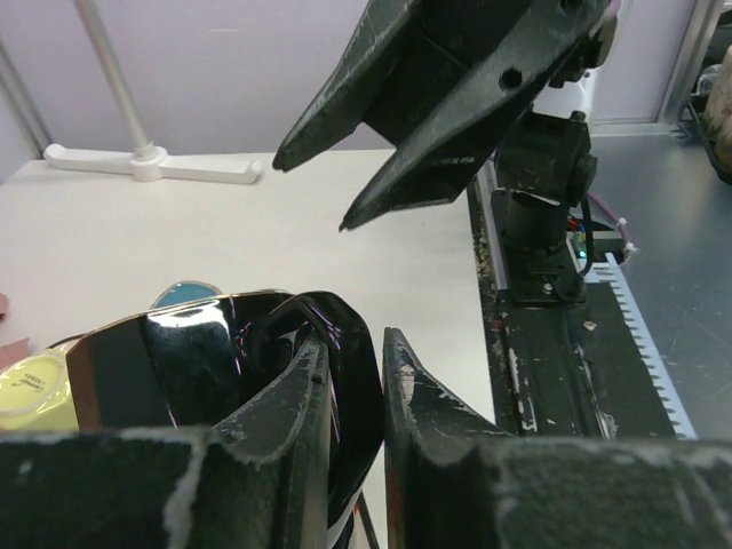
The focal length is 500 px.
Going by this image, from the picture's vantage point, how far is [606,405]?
1.289 ft

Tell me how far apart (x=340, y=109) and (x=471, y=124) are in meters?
0.050

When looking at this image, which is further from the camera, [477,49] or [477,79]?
[477,49]

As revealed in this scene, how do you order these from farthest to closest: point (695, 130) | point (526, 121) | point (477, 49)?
point (695, 130) → point (526, 121) → point (477, 49)

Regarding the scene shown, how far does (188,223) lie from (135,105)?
0.620ft

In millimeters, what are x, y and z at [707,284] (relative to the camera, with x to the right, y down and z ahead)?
(339, 10, 488)

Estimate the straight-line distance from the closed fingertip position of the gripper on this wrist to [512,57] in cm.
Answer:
11.9

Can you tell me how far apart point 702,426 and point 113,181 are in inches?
30.23

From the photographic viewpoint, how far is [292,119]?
2.596 feet

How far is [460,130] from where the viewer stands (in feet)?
0.613

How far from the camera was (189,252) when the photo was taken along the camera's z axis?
0.586 meters

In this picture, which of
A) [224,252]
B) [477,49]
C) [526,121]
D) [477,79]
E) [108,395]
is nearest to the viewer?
[108,395]

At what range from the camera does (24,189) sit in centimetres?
73.0

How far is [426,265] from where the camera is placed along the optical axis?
541 millimetres

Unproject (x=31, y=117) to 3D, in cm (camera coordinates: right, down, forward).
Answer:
(-55.3, -26.0, 80.7)

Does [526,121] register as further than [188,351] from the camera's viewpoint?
Yes

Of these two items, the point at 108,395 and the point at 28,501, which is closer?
the point at 28,501

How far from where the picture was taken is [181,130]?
81.5 centimetres

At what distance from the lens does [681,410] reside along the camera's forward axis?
386mm

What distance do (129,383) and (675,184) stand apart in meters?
0.679

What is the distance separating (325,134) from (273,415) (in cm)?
13.7

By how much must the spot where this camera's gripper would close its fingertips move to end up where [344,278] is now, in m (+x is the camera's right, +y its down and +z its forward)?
(-0.021, -0.015, 0.384)

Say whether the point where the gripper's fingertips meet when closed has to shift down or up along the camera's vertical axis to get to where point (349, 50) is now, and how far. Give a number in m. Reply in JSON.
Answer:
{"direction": "up", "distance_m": 0.103}

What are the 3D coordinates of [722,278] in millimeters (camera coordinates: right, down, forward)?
(357, 4, 492)

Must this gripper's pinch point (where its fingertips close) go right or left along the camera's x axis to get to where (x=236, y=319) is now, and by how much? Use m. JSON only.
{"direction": "left", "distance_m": 0.037}

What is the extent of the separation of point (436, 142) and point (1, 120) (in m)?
0.860

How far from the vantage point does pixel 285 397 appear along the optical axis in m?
0.091
